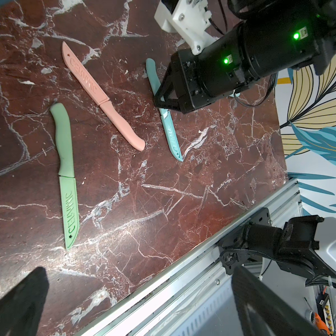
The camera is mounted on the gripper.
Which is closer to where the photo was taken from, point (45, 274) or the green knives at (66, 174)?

point (45, 274)

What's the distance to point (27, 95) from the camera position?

7.9 in

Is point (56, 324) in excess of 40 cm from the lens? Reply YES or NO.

NO

